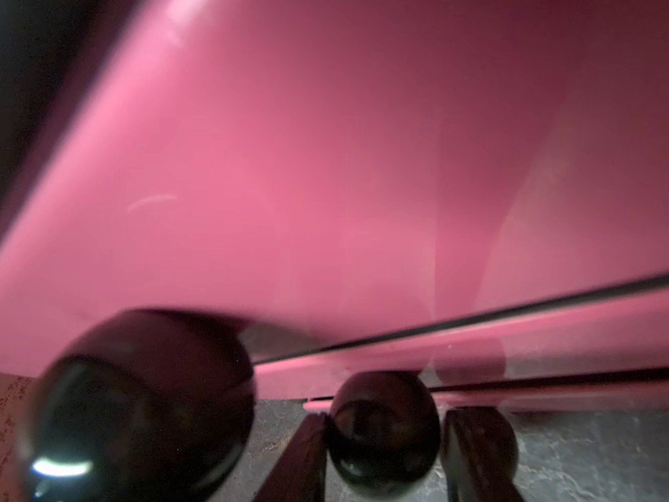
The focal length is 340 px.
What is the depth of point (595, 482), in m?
0.13
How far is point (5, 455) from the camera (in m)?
0.45
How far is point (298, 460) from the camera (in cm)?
7.4
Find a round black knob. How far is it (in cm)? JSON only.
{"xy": [385, 428], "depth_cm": 8.4}
